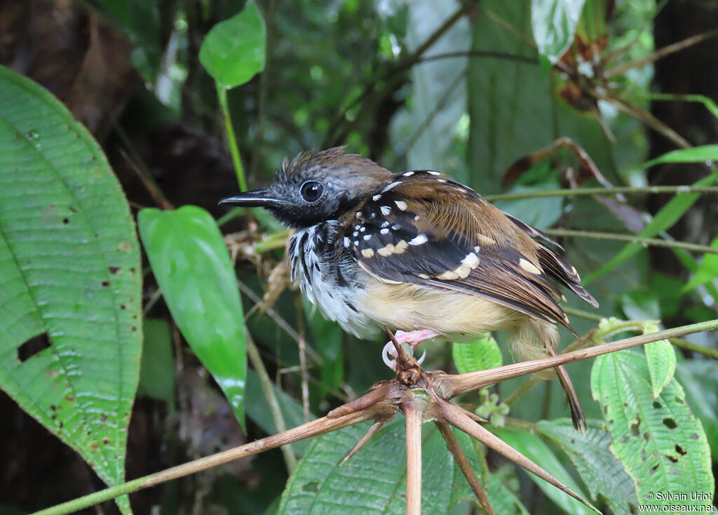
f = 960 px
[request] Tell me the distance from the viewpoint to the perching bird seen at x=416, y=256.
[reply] I'd say 25.0 cm.
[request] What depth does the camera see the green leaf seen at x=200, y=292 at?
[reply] Looks like 23.4 cm.
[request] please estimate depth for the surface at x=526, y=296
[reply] 23.7 cm, roughly.
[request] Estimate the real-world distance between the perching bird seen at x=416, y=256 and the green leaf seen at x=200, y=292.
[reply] Close to 5.7 cm.
